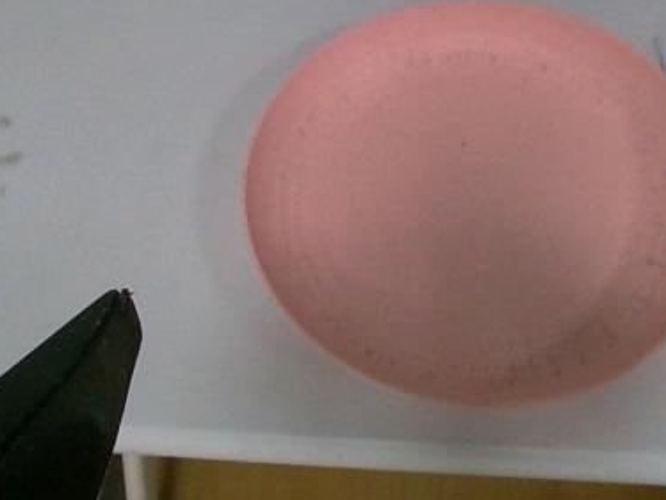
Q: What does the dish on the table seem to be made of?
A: It seems to be made of plastic.
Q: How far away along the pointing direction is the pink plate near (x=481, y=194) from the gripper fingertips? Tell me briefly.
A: Around 228 mm to go.
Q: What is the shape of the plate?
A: Round
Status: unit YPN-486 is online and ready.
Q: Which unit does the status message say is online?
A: YPN-486
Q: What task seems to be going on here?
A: Possibly handling a plate
